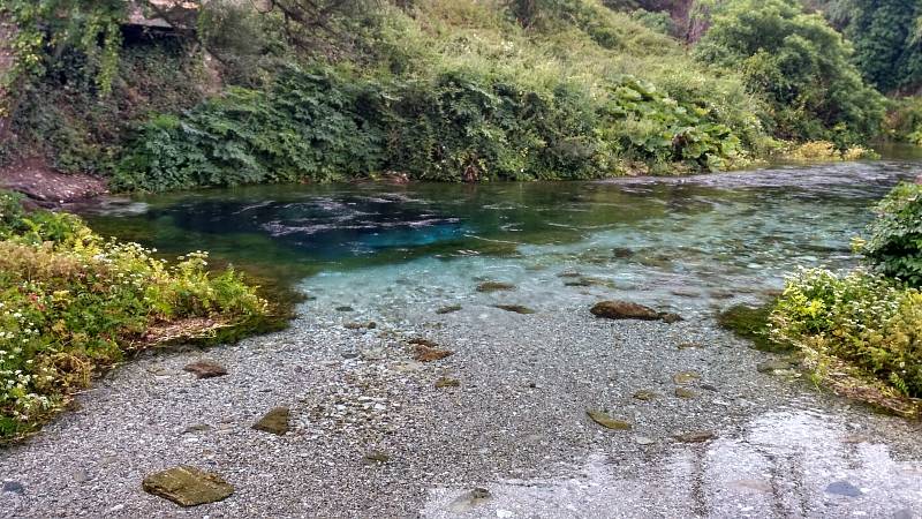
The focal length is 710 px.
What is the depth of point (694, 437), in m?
5.086
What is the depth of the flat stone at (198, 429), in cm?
507.0
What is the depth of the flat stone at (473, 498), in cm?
425.0
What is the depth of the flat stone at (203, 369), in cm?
611.3
